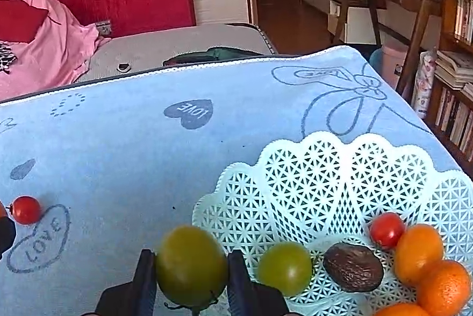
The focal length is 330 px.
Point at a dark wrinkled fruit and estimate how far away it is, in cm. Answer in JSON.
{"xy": [352, 267], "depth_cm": 17.8}
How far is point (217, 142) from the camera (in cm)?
34.7
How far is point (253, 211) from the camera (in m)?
0.227
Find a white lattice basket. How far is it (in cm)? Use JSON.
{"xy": [354, 170], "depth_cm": 23.9}
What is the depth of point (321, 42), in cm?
287.9
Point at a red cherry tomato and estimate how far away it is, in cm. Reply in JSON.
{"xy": [387, 229], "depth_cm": 20.2}
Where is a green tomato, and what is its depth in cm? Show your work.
Position in the image: (191, 264)
Opposite edges: (191, 226), (191, 306)
Apparent size = 306 - 226 = 80 px
Actual size ≈ 2.9 cm
Depth = focal length * actual size / apparent size = 330 * 2.9 / 80 = 12.0 cm
